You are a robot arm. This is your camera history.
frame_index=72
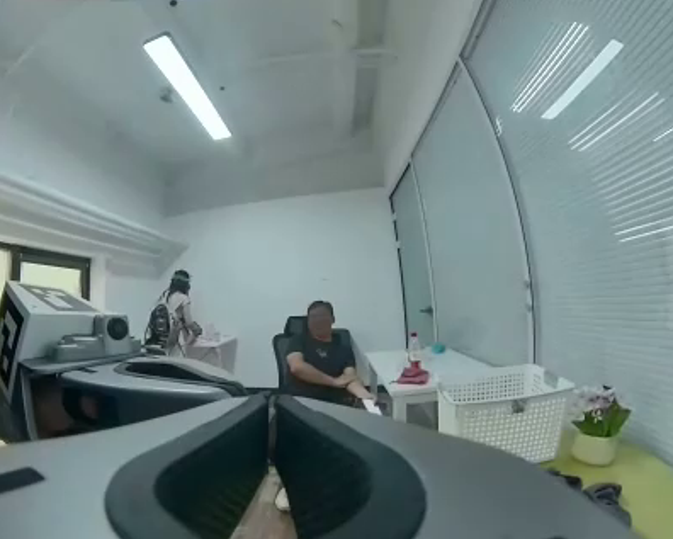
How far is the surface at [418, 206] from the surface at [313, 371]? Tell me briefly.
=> ~165 cm
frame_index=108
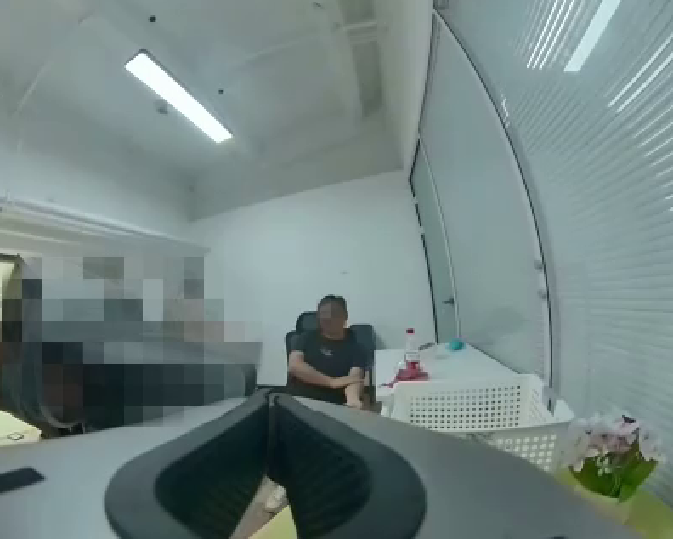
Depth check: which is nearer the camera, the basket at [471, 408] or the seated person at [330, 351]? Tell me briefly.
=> the basket
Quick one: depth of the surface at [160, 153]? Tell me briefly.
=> 278 cm.
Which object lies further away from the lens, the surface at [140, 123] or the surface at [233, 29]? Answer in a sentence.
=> The surface at [140, 123] is more distant.
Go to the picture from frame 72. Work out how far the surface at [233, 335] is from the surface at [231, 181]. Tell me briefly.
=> Best guess: 217 cm.
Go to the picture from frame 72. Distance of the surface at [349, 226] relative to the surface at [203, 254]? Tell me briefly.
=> approx 201 cm
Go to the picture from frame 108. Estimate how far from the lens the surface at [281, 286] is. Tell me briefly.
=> Close to 319 cm.
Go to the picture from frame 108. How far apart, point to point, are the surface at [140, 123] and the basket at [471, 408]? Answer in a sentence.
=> It's about 362 cm.
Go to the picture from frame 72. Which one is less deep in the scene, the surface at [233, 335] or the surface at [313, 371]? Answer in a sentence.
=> Pretty sure it's the surface at [313, 371].
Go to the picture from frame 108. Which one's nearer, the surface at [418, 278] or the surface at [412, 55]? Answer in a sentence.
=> The closer one is the surface at [412, 55].
